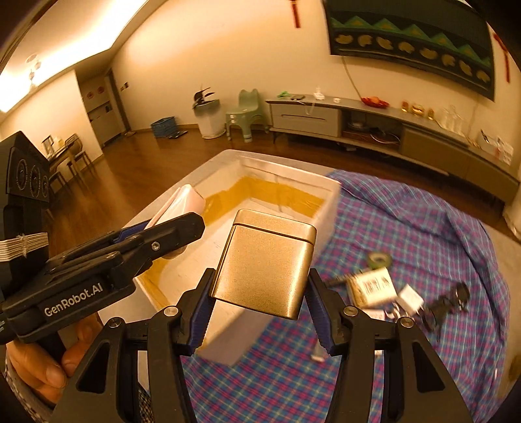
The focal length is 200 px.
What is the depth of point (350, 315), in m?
0.07
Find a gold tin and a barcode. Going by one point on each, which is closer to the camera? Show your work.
Gold tin: pixel (265, 260), depth ~ 9.8 cm
Barcode: pixel (373, 288), depth ~ 25.7 cm
Depths: 9.8 < 25.7
Closer to the camera: gold tin
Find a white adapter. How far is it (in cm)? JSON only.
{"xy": [410, 298], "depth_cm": 23.1}
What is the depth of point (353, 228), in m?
0.38
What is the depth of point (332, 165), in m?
1.43
